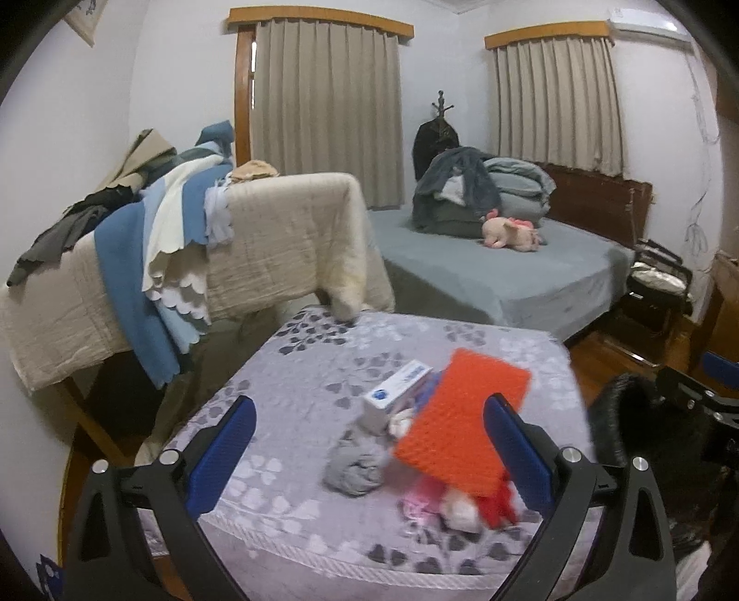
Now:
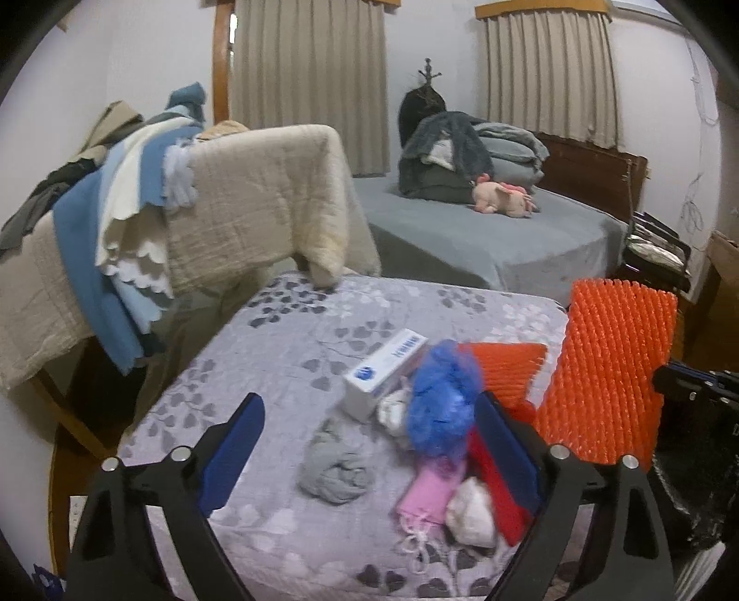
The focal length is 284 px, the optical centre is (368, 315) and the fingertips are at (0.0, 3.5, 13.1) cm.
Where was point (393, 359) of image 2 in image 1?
[403, 384]
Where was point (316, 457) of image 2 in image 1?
[339, 457]
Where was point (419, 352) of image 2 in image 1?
[425, 378]
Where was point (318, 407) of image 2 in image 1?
[340, 421]
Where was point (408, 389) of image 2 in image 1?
[415, 407]
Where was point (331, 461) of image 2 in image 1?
[351, 460]
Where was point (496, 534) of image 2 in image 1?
[480, 521]
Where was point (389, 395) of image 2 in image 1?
[399, 413]
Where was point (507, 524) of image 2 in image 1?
[489, 513]
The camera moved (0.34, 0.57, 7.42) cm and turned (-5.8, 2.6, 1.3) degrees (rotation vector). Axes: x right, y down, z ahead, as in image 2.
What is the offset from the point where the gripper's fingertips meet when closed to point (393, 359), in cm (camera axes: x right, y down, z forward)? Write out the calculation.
Same point in image 1: (403, 384)
Lens distortion: small
Without the rotation = (403, 384) rotated by (5.8, -2.6, -1.3) degrees = (391, 353)
Shift in y = 353 − 359 = -6 px, too small to triangulate
Depth ≈ 28.2 cm
Right of the camera ≈ 2.4 cm
Down from the camera ≈ 4.5 cm
From the fingertips = (right, down, depth) − fingertips = (2.4, 4.5, 28.2) − (0.0, 3.5, 13.1) = (2.4, 1.0, 15.1) cm
Would the fingertips close on that exact spot? no
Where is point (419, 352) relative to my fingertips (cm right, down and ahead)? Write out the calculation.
Same point in image 1: (425, 378)
Lens distortion: small
Without the rotation = (425, 378) rotated by (5.8, -2.6, -1.3) degrees = (412, 347)
Shift in x = 412 − 419 = -7 px, too small to triangulate
Depth ≈ 30.6 cm
Right of the camera ≈ 5.6 cm
Down from the camera ≈ 4.1 cm
From the fingertips = (right, down, depth) − fingertips = (5.6, 4.1, 30.6) − (0.0, 3.5, 13.1) = (5.6, 0.6, 17.5) cm
Would the fingertips close on that exact spot? no
